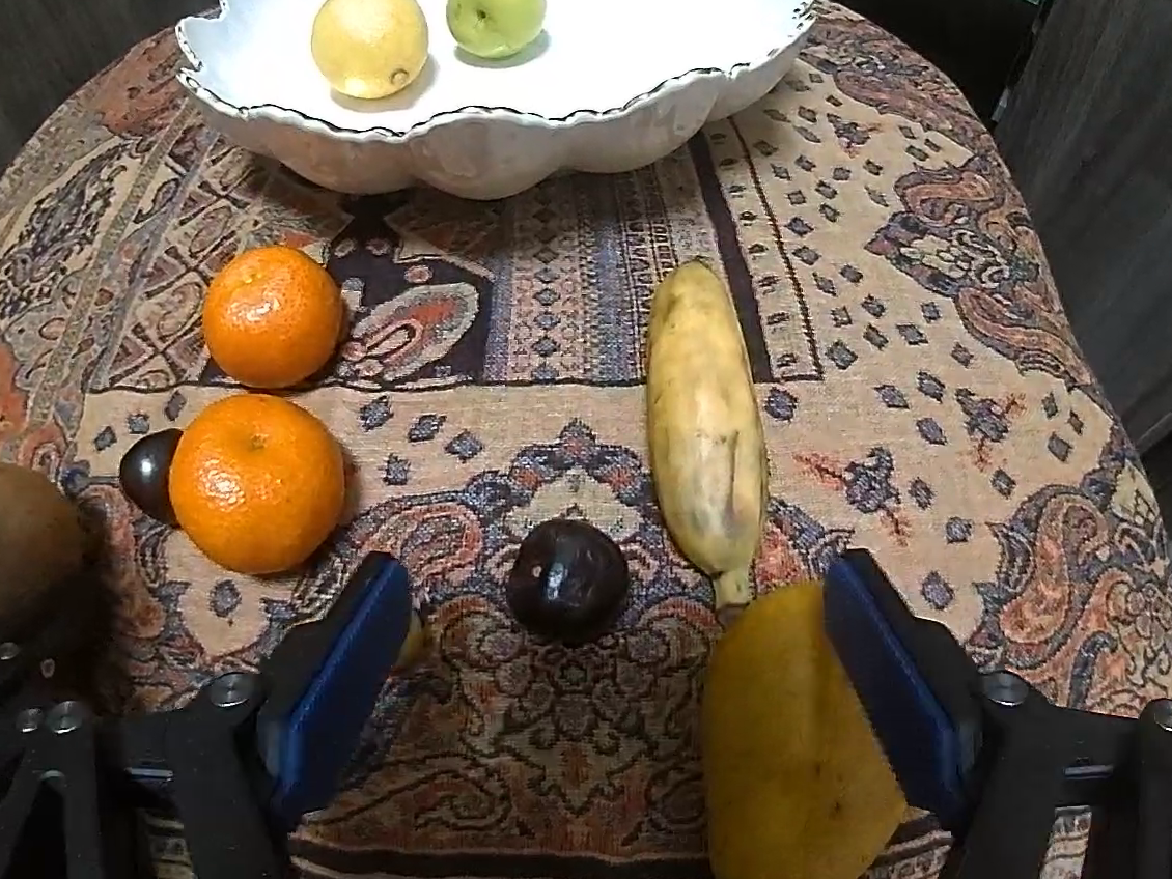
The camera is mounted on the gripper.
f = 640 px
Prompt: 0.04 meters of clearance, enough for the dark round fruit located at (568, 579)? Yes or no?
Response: yes

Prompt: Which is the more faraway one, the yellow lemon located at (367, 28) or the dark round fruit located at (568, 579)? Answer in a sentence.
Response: The yellow lemon is deeper.

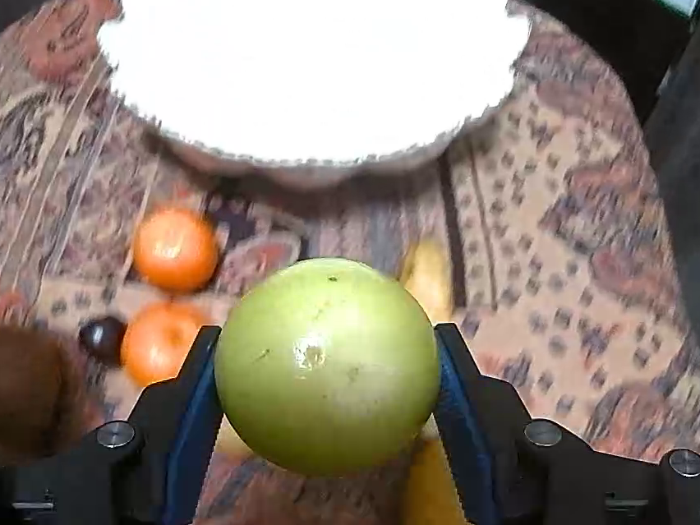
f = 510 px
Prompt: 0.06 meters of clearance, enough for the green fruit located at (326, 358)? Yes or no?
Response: yes

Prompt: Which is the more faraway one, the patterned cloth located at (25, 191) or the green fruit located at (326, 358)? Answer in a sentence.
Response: The patterned cloth is deeper.

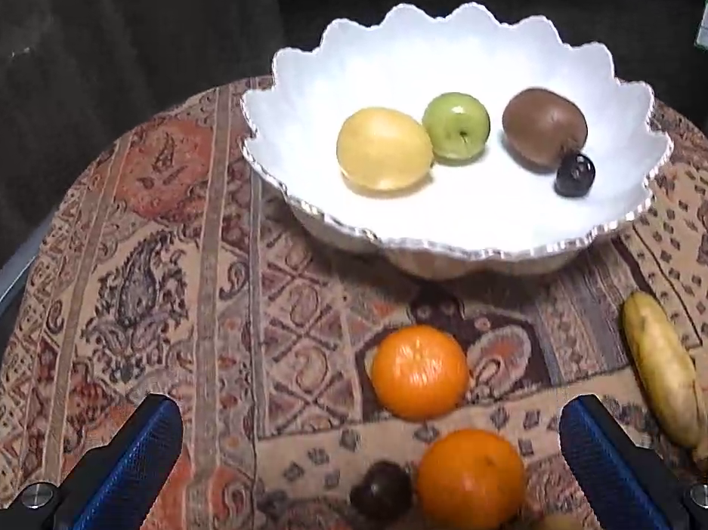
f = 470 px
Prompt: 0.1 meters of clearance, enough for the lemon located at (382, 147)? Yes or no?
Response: yes

